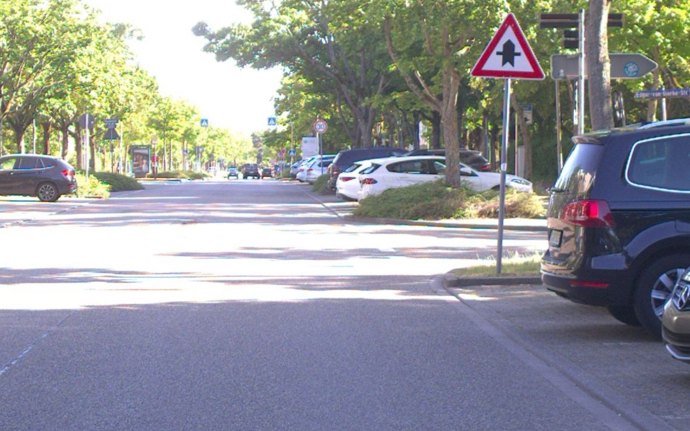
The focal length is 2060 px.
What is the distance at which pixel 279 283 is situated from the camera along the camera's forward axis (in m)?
24.0

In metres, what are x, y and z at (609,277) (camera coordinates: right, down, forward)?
(2.09, 0.49, 16.35)

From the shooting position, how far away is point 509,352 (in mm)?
16211

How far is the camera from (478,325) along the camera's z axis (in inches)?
735

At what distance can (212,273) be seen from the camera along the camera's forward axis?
25763 millimetres

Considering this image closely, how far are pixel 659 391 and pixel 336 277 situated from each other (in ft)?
39.5

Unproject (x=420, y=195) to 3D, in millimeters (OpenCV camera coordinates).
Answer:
(1725, -464, 47280)

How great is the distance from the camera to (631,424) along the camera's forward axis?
12034 millimetres

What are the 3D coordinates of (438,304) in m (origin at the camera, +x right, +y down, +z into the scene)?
(0.96, 0.90, 21.07)

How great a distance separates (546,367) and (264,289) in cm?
811

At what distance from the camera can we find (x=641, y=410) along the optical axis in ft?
40.7

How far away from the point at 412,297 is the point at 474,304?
1268mm

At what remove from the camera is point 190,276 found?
25307 mm

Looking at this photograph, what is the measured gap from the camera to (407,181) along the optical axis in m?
50.6

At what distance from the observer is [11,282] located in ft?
78.8
